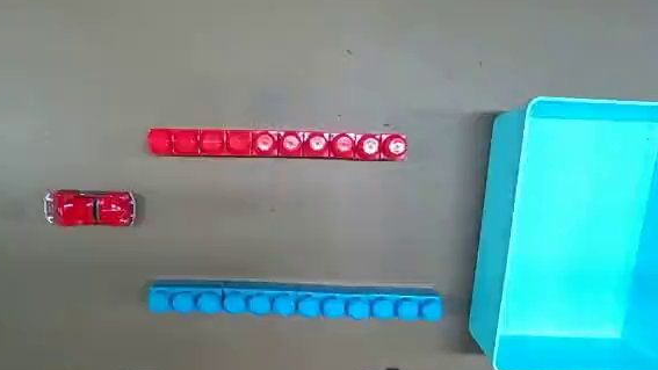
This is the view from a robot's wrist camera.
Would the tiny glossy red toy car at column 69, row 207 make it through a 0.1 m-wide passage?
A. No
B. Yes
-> B.
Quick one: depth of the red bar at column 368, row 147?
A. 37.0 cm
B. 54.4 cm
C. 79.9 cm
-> B.
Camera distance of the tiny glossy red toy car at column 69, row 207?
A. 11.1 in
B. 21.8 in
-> B.
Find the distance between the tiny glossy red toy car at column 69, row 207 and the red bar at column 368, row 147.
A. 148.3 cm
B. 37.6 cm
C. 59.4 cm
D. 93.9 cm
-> B.
